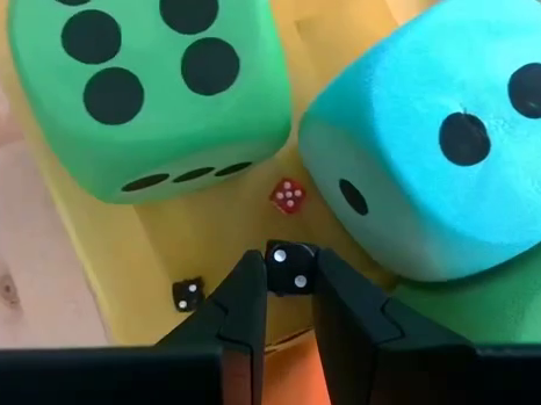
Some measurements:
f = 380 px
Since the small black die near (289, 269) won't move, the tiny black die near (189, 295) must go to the right in the image to meet it.
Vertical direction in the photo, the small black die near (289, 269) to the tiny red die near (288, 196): up.
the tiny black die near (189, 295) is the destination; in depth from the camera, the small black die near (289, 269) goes farther
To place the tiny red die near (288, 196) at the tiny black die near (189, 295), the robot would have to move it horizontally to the left in the image.
